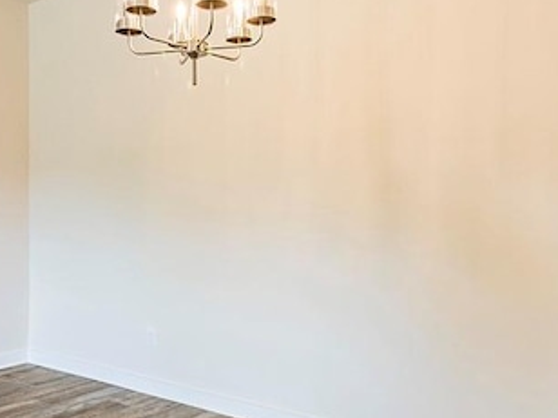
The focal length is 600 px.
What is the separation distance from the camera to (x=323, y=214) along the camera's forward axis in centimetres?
313

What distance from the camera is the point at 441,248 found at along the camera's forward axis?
9.25 ft

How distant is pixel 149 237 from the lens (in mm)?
3752

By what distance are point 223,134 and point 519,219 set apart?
1624 millimetres

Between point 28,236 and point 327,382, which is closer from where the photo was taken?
point 327,382

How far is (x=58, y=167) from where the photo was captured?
4.26 metres

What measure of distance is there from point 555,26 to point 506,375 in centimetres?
146

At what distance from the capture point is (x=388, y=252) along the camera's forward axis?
294 centimetres

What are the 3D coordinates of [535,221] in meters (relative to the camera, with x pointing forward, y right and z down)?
(2.63, 1.05, 0.06)

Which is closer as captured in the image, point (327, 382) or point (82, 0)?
point (327, 382)

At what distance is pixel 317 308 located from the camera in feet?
10.3

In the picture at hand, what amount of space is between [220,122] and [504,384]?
199cm

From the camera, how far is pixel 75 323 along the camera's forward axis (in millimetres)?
4153

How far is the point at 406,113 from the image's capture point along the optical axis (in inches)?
115

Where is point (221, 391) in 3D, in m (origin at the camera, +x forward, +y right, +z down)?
(3.47, -0.34, 1.08)

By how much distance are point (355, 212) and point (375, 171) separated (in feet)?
0.74

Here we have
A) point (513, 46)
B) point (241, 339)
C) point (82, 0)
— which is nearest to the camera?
point (513, 46)

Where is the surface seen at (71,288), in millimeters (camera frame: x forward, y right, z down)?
(4173, -1508, 580)

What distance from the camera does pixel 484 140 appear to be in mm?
2742

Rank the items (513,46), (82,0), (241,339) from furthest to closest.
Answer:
(82,0)
(241,339)
(513,46)

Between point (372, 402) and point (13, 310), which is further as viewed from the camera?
point (13, 310)

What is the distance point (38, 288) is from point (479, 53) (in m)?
3.40

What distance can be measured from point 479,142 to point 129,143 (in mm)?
2167
